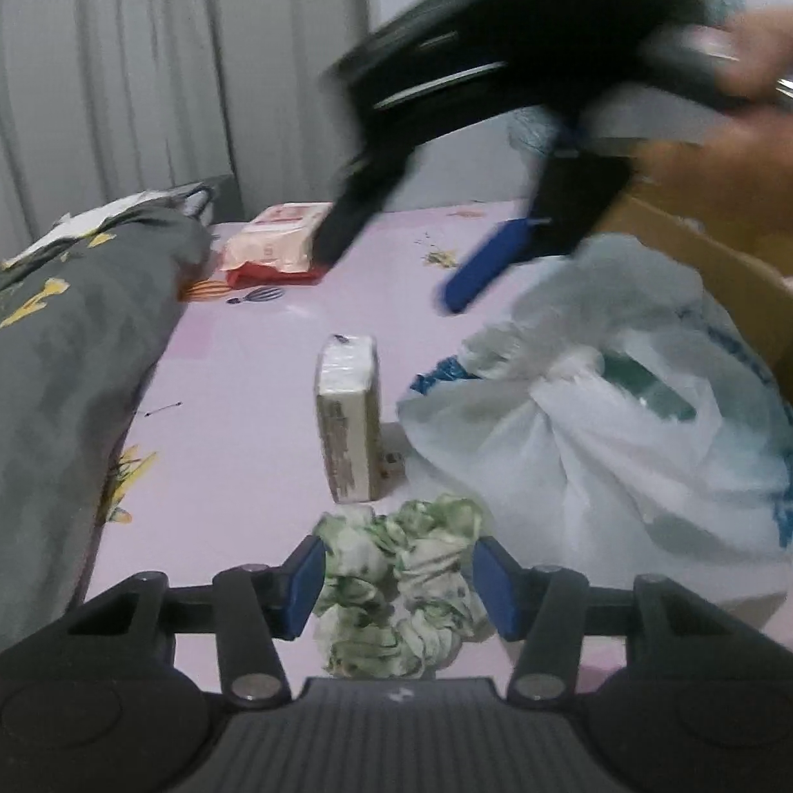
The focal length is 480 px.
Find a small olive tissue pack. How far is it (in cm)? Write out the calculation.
Position in the image: (349, 417)
Edges: (317, 420), (380, 418)
Size in the image = sqrt((380 - 317)**2 + (420 - 418)**2) = 63 px
Real size ~ 2.9 cm
Depth = focal length * real size / size in the image = 480 * 2.9 / 63 = 22.1 cm
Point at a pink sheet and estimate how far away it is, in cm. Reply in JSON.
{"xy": [240, 445], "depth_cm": 28.3}
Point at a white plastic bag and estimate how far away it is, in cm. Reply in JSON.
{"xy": [619, 407], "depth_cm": 17.7}
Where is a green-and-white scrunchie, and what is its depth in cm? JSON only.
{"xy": [405, 585], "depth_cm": 18.1}
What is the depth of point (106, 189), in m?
1.923
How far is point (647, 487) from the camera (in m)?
0.156
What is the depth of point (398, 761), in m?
0.046
